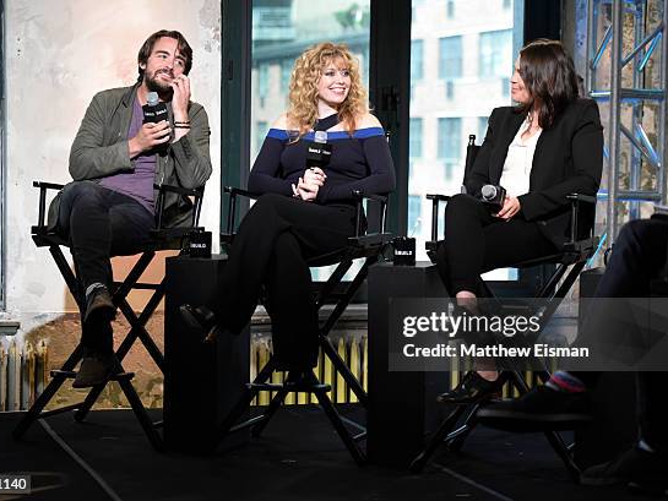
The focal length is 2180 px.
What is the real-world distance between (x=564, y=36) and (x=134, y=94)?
2976 mm

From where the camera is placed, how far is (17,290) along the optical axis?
373 inches

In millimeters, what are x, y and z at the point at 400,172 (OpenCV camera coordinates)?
(314, -372, 10342)

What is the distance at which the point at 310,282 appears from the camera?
7266mm

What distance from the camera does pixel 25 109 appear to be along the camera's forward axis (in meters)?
9.40

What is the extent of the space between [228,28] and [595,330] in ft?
13.2

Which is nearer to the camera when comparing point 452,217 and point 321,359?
point 452,217

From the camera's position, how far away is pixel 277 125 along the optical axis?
841 cm

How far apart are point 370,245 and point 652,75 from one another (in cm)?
304

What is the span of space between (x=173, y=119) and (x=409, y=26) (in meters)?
2.30

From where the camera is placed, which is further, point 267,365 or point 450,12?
point 450,12

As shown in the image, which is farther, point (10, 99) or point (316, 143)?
point (10, 99)

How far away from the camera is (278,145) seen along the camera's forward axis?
328 inches

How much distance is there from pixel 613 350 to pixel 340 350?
13.2ft

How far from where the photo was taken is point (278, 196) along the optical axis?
749cm

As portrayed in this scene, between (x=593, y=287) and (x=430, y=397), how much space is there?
1027 millimetres

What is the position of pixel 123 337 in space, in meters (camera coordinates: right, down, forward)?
(-0.94, 0.39, 9.71)

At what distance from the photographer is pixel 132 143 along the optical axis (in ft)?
26.8

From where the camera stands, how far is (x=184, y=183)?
8.20m

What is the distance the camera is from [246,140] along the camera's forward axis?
9.93 meters

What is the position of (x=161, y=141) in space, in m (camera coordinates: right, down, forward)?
(-0.65, -0.41, 8.14)
